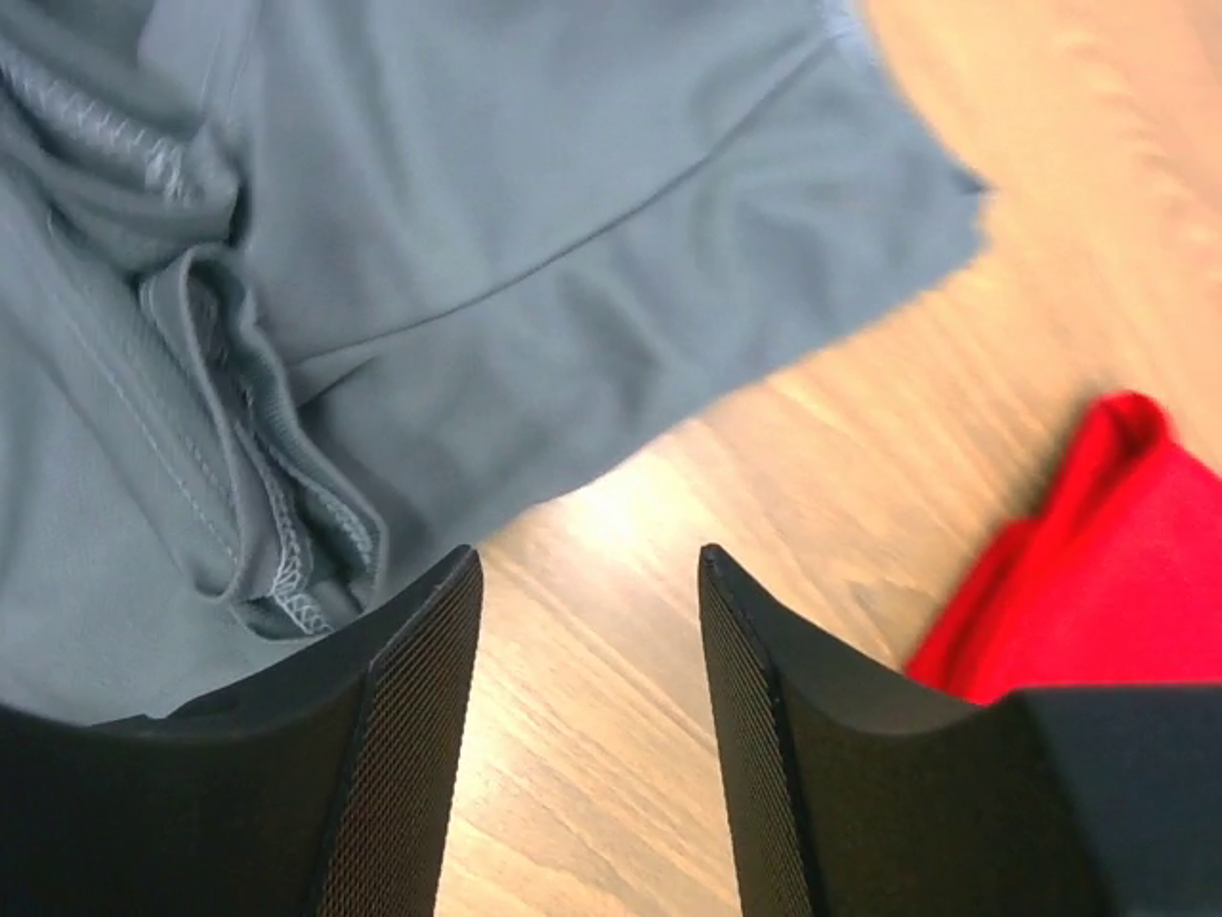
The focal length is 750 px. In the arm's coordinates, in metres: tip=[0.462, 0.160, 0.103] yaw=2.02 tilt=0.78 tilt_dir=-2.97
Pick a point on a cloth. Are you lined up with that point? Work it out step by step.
Cloth: at (1096, 591)
Spot straight below the gripper: (529, 500)
Error right in the image ≈ 0.190 m
Error up in the image ≈ -0.038 m
Image right, in the arm's axes = (cos(yaw), sin(yaw)) = (cos(2.02), sin(2.02)) = (-0.434, 0.901)
Image up, in the arm's axes = (-sin(yaw), cos(yaw)) = (-0.901, -0.434)
Move = error right × image right + error up × image up = 0.190 × (-0.434, 0.901) + (-0.038) × (-0.901, -0.434) = (-0.048, 0.188) m
New position = tip + move = (0.462, 0.160) + (-0.048, 0.188) = (0.414, 0.348) m
Distance to move = √((-0.048)² + 0.188²) = 0.194 m
Lined up (within 0.02 m)? 0.194 ≥ 0.02, so no
